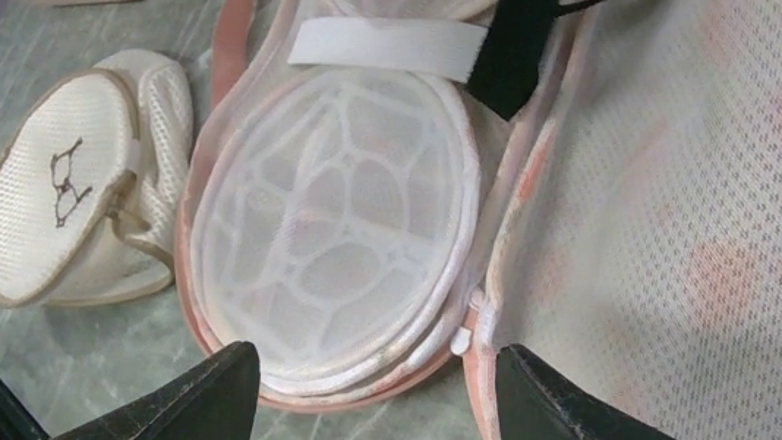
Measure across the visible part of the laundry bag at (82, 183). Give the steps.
True span ≈ 15.9 cm
Opposite edges: (66, 304), (98, 63)
Span in pixels = √((98 − 66)² + (304 − 63)²) = 243 px
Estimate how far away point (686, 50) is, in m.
0.182
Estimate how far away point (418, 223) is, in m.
0.254
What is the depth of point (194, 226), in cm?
30.4
